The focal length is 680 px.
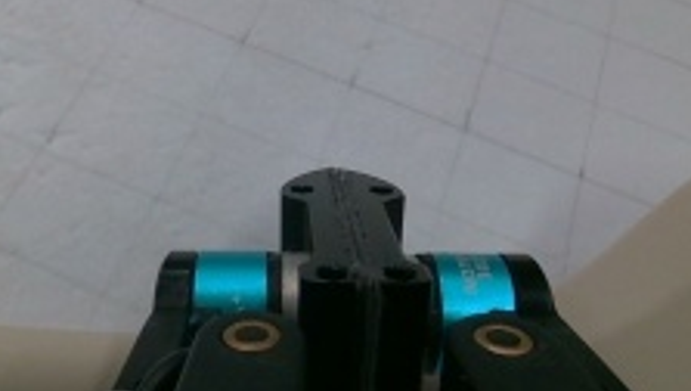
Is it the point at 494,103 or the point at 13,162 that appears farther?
the point at 494,103

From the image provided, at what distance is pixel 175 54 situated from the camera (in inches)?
5.16

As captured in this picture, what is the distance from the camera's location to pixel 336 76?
13.7 centimetres

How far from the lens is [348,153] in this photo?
0.423 feet

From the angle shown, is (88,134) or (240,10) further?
(240,10)

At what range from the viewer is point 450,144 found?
135 millimetres

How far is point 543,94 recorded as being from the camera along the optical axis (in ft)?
0.478

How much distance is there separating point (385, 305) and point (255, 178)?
5.7 cm

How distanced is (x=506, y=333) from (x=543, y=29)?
102mm

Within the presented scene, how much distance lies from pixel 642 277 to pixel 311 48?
0.077 m

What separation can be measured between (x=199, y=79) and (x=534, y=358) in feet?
0.288

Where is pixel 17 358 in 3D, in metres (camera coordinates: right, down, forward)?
(-0.042, 0.021, 0.083)

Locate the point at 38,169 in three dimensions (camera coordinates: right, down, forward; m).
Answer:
(-0.055, -0.005, 0.114)

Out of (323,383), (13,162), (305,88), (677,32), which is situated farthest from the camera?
(677,32)

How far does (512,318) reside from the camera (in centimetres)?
7.2

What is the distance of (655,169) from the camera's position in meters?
0.143

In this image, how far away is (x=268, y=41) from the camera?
137 mm

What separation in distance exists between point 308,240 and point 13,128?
0.068 m

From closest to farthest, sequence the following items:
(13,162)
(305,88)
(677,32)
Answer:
(13,162), (305,88), (677,32)

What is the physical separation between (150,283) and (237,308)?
42mm

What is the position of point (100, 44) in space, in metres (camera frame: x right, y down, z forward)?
(-0.048, -0.030, 0.129)

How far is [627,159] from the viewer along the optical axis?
0.467ft

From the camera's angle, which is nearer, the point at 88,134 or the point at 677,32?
the point at 88,134
